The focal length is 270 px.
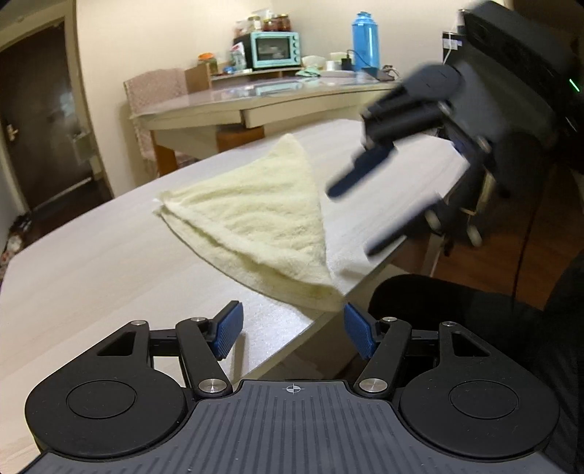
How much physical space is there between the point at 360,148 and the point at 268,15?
1964 millimetres

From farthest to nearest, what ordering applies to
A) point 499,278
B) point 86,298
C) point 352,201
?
point 499,278 > point 352,201 > point 86,298

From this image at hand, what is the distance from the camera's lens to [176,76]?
57.59 inches

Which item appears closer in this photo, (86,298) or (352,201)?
(86,298)

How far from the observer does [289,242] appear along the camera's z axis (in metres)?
0.236

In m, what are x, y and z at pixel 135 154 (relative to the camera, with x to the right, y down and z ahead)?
(-1.094, -0.605, 1.615)

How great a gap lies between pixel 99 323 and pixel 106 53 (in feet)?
6.230

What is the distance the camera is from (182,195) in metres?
0.331

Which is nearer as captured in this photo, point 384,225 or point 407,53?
point 384,225

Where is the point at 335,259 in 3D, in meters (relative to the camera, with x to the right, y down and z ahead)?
(0.035, 0.015, 0.217)

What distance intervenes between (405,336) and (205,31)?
219.8cm

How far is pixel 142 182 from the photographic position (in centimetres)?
173.2

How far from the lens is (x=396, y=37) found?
112.5cm

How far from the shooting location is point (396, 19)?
106.1 cm

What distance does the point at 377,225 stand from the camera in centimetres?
25.1

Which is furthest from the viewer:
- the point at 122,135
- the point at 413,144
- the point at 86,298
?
the point at 122,135

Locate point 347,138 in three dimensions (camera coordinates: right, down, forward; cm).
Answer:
(10.7, -19.9, 49.9)

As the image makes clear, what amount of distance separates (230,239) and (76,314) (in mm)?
164

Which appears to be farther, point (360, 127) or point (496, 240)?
point (496, 240)

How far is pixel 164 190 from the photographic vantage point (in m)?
0.375

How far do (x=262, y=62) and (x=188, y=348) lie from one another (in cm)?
206.8

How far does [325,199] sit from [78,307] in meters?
0.276

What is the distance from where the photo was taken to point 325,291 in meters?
0.188
